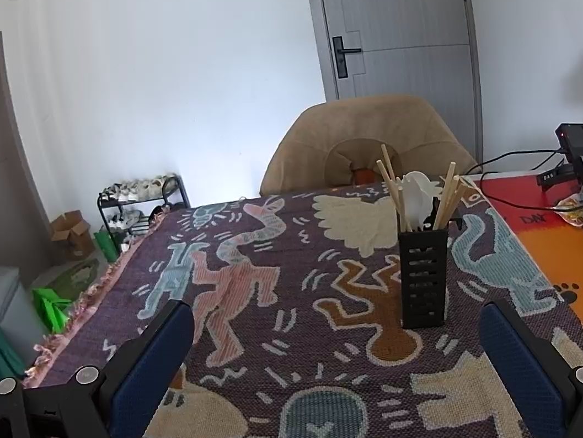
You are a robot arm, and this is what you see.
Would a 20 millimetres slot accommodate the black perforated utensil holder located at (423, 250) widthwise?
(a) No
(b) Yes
(a) No
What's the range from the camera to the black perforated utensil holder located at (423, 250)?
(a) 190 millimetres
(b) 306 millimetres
(b) 306 millimetres
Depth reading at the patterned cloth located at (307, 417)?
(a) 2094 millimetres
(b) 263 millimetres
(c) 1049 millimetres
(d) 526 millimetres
(b) 263 millimetres
